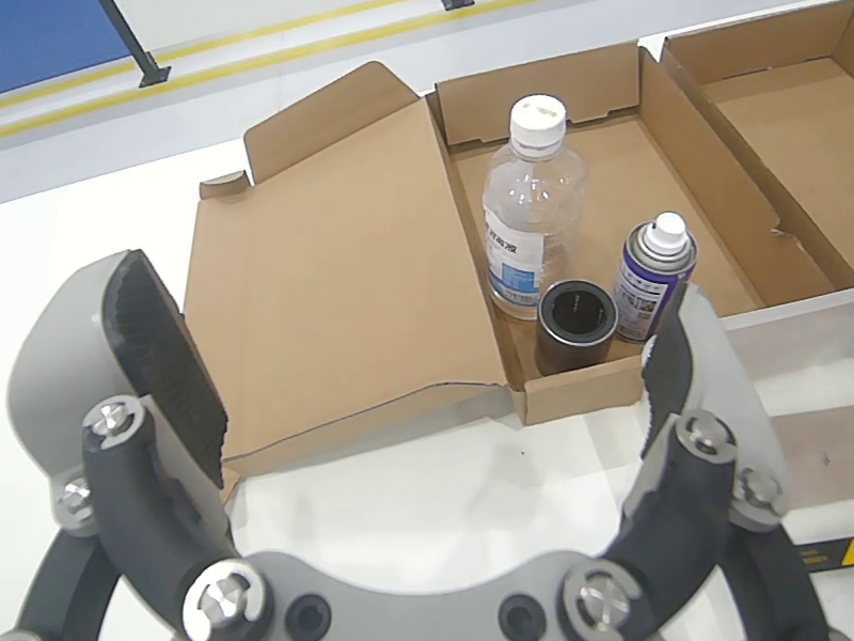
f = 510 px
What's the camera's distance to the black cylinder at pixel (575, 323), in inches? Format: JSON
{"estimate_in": 13.5}
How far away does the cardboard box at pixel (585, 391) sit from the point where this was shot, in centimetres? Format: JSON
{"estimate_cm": 32.7}
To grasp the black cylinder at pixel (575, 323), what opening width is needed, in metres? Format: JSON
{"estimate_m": 0.048}
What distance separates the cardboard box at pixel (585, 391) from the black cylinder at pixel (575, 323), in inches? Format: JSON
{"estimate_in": 1.8}
